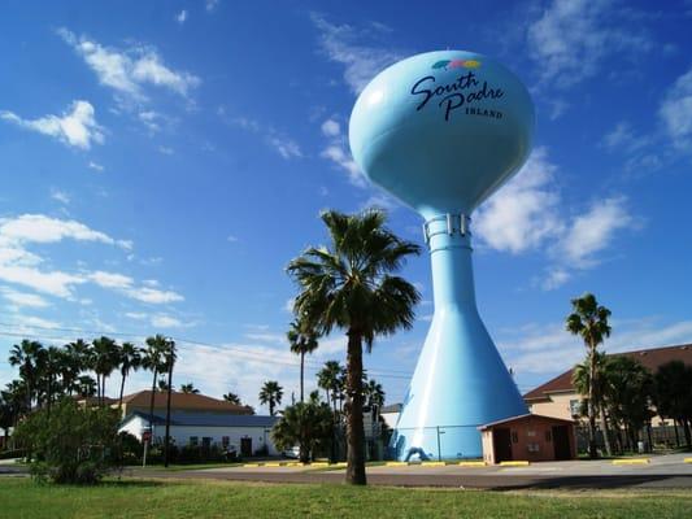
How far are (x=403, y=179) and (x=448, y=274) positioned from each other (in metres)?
5.64

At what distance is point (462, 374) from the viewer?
32.2 m

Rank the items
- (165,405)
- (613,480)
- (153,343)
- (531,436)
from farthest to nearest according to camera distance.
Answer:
(165,405) > (153,343) > (531,436) > (613,480)

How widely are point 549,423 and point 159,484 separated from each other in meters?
18.7

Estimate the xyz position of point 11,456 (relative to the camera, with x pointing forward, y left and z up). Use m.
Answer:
(71.23, 36.72, -21.56)

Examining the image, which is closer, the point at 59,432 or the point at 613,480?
the point at 613,480

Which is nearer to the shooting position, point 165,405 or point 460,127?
point 460,127

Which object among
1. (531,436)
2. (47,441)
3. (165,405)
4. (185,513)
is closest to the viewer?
(185,513)

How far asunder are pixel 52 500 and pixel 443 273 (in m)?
22.9

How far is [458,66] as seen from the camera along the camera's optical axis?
3277cm

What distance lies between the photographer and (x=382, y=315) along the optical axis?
19.8 m

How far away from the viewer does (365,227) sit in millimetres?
20671

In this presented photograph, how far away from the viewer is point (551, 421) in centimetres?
3158

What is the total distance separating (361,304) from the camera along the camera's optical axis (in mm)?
19640

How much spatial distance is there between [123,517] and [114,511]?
1110mm

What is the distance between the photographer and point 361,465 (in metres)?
18.8

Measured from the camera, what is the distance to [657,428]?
165ft

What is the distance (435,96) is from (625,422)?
23.8m

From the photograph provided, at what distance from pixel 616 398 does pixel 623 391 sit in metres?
0.68

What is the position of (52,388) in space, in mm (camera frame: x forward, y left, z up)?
(78916, 35642, -15688)

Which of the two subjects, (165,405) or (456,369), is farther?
(165,405)

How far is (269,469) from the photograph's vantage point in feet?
122

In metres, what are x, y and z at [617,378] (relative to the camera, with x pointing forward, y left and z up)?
(38.70, -16.19, -7.08)
